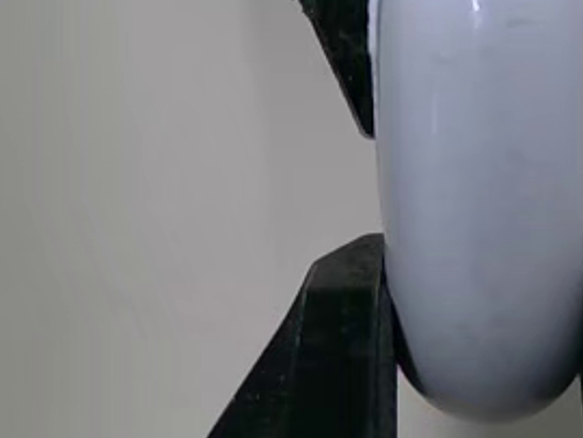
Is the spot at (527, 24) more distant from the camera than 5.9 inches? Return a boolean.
False
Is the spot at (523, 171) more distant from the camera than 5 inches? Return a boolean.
False
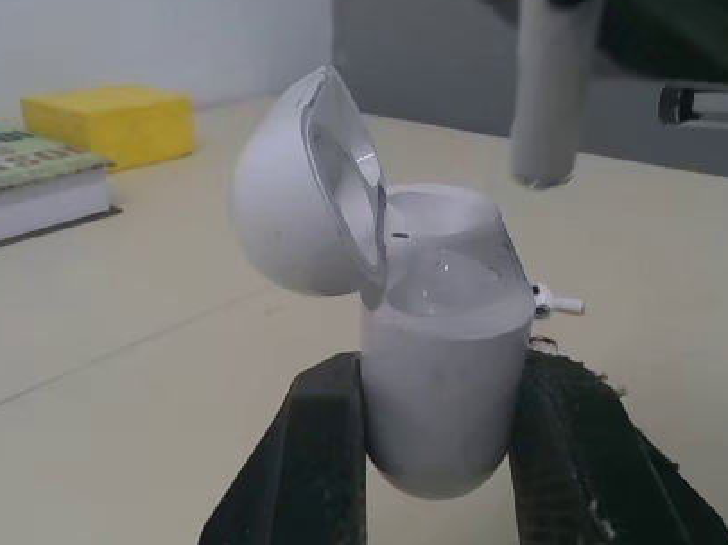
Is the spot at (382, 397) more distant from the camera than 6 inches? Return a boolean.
False
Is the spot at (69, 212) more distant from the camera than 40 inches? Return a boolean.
False
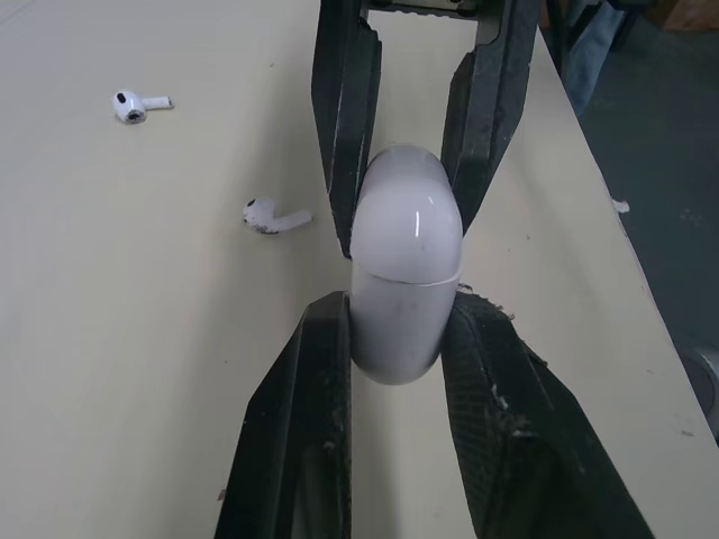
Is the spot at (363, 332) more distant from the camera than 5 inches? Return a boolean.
False
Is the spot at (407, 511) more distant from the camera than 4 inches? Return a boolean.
True
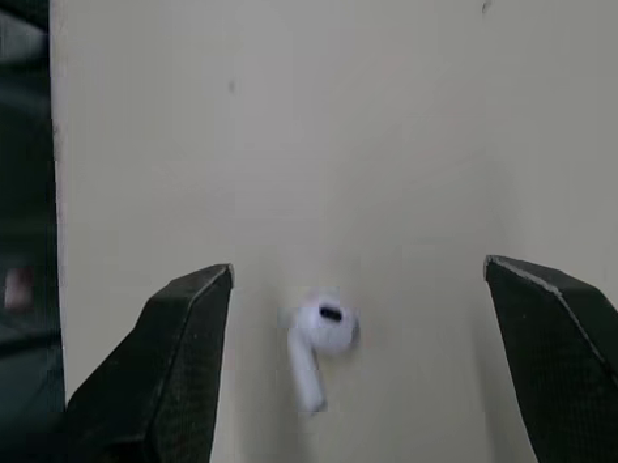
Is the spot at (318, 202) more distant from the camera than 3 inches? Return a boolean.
True
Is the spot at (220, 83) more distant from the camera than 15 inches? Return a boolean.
False
